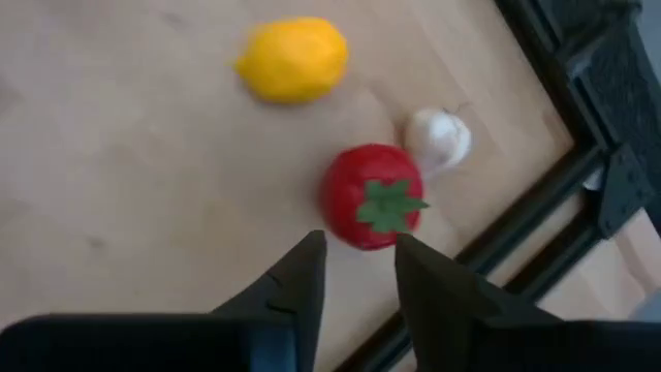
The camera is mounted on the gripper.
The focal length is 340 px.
> To keep a tool well away from the garlic bulb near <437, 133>, on which side of the yellow lemon should it wait, right or left in the image?
a. left
b. right
a
> If the robot collected items in top-down order as shown in the photo, which of the garlic bulb or the red fruit near <370, 195> would be collected earlier?
a. the red fruit
b. the garlic bulb
b
> If a laser pointer's dot moved from the yellow lemon to the garlic bulb on a screen displaying this picture, would it travel right or left?
a. right
b. left
a
